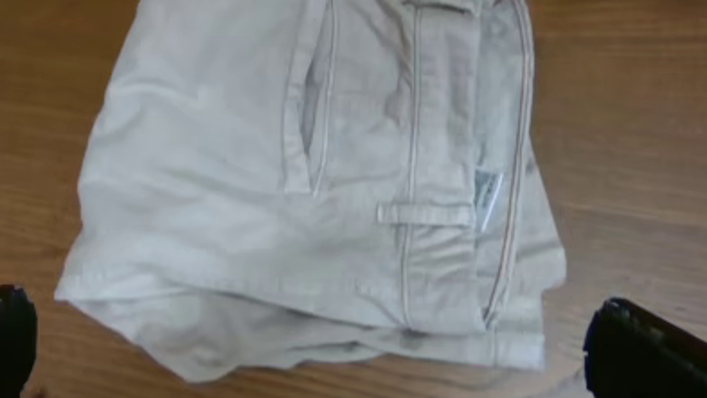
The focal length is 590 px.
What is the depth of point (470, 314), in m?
0.297
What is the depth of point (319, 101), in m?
0.373
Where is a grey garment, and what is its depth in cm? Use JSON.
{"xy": [319, 96], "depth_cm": 37.3}
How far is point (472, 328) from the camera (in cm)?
29.4
